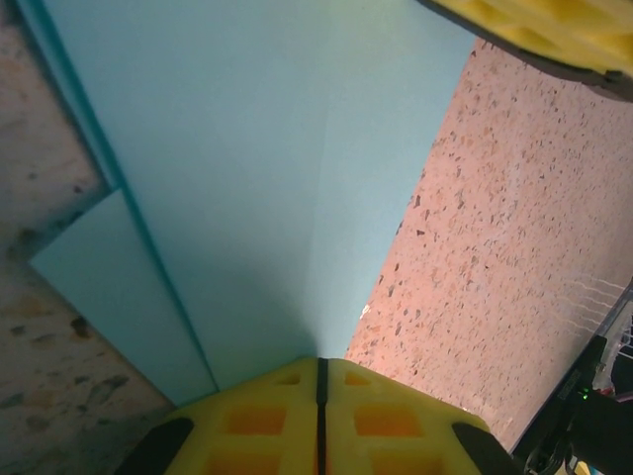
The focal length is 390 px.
The z-distance from the camera to point (319, 79) is 70 millimeters.
The camera is separated from point (430, 366) by 140 millimeters.
The distance from the camera to point (397, 39) is 80 millimeters.
Point (422, 118) lies at roughly 94 millimeters from the camera.
The distance from the camera to point (442, 250) is 120 millimeters.
In this image, the depth of point (539, 304) is roughly 218 millimeters.
